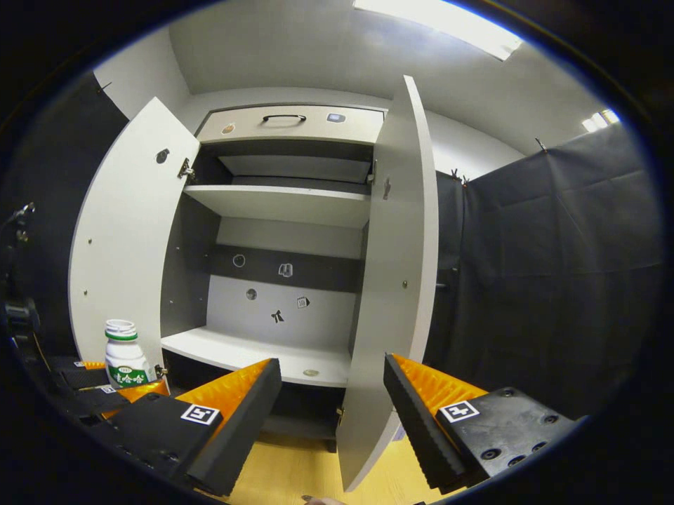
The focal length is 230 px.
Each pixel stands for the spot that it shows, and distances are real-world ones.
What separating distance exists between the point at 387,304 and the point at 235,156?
63.6 cm

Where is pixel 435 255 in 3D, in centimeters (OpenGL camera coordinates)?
(8.5, -0.3, -18.1)

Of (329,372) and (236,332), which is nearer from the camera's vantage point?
(329,372)

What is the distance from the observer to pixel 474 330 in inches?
35.53

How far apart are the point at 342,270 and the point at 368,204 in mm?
275

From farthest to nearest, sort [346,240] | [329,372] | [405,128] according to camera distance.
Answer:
[346,240] → [329,372] → [405,128]

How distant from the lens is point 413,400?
80mm

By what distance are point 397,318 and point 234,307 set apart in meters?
0.612

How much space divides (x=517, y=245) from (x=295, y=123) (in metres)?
1.028

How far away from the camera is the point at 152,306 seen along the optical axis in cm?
37.6

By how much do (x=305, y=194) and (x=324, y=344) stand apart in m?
0.509

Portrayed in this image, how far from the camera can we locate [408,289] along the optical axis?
20.1 cm

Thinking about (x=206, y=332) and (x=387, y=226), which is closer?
(x=387, y=226)

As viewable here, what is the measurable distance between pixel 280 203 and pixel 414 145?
398mm

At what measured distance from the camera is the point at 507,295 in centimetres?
77.8

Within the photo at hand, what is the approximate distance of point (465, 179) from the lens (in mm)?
1189

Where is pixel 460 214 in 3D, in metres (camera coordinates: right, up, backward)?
(0.725, 0.256, -1.151)

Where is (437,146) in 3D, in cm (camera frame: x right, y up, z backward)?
(79.5, 94.6, -145.9)

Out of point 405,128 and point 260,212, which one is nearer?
point 405,128

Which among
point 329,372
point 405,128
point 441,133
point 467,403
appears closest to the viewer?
point 467,403

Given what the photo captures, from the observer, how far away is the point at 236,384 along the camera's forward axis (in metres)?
0.095

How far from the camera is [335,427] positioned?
45.1 cm

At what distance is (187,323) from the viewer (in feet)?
1.760
